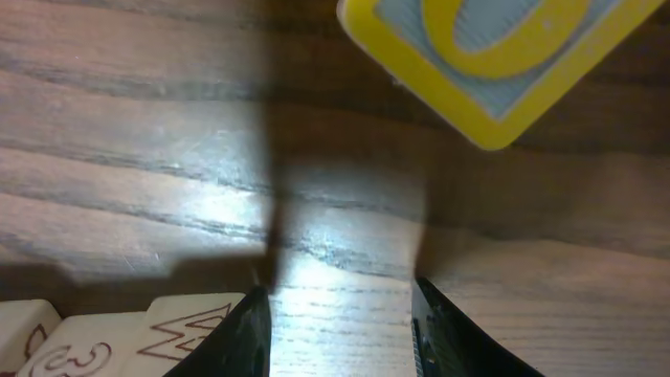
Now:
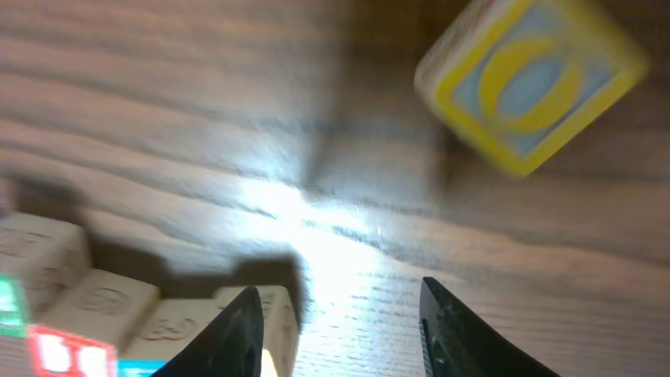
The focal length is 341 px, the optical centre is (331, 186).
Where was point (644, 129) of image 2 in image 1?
[644, 85]
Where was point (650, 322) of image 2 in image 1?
[637, 320]
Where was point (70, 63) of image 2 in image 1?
out of view
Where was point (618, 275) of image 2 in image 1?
[604, 271]
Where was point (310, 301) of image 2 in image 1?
hidden
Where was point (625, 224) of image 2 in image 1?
[615, 209]
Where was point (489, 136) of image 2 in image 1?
[445, 85]
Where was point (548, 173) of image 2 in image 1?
[524, 148]
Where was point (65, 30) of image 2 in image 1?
out of view
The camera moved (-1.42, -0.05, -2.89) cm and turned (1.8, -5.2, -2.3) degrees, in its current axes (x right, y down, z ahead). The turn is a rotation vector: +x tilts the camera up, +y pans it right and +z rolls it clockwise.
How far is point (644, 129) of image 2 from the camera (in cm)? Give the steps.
In image 1: (644, 85)
Lens distortion: small
With the camera's turn undone = (644, 85) rotated by (-1.8, 5.2, 2.3) degrees = (707, 102)
Parallax in x = 707 - 644 = 63 px
Pixels from centre = 707 - 331 = 376 px
Depth = (focal length × move right - pixels from centre × move ahead) / parallax = (341 × (-1.42) - 376 × (-2.89)) / 63 = (-484.22 - (-1086.64)) / 63 = 602.42 / 63 = 9.6 cm
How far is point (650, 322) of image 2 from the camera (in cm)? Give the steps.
In image 1: (637, 320)
Lens distortion: small
With the camera's turn undone = (637, 320) rotated by (-1.8, 5.2, 2.3) degrees = (696, 360)
Parallax in x = 696 - 650 = 46 px
Pixels from centre = 696 - 331 = 365 px
Depth = (focal length × move right - pixels from centre × move ahead) / parallax = (341 × (-1.42) - 365 × (-2.89)) / 46 = (-484.22 - (-1054.85)) / 46 = 570.63 / 46 = 12.4 cm
